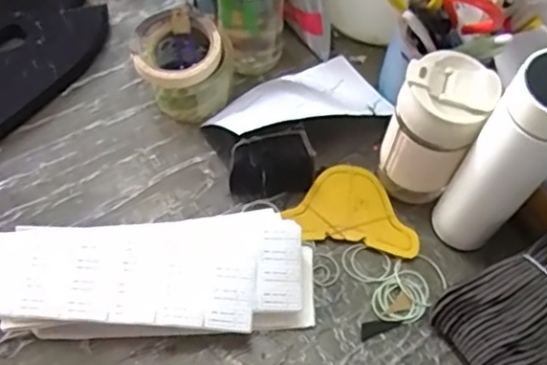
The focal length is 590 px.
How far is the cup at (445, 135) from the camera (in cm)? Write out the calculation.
Endpoints: (467, 55), (395, 198)
Real span ≈ 15.5 cm
Span in the image = √((467 − 395)² + (198 − 55)²) = 160 px
Depth = focal length × real span / span in the image = 590 × 15.5 / 160 = 57.2 cm
